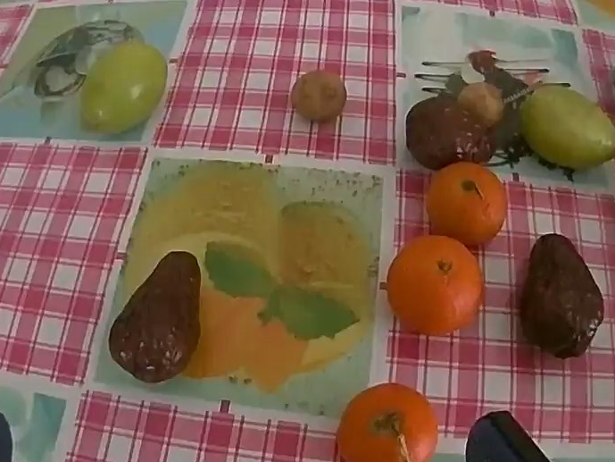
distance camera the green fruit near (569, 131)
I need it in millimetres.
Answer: The green fruit near (569, 131) sits about 207 millimetres away.
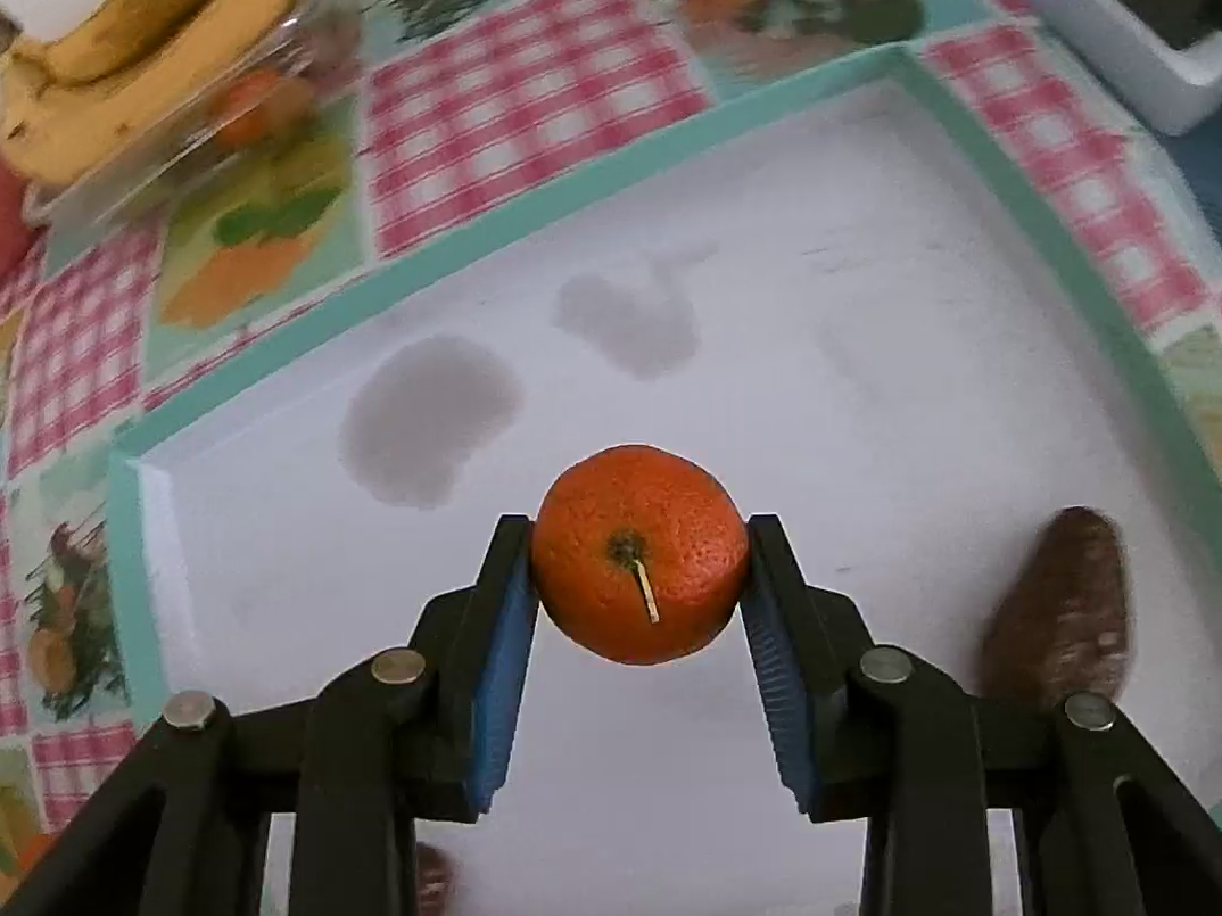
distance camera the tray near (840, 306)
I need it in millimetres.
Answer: The tray near (840, 306) sits about 178 millimetres away.
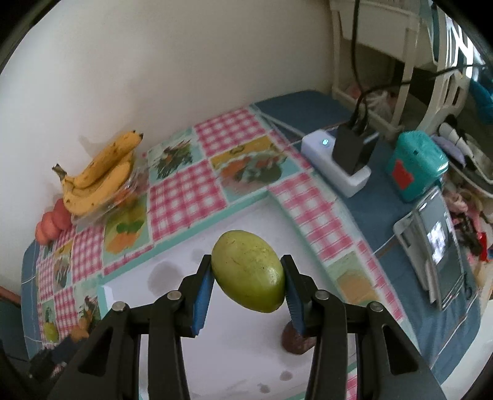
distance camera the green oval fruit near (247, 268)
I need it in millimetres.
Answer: The green oval fruit near (247, 268) sits about 89 millimetres away.
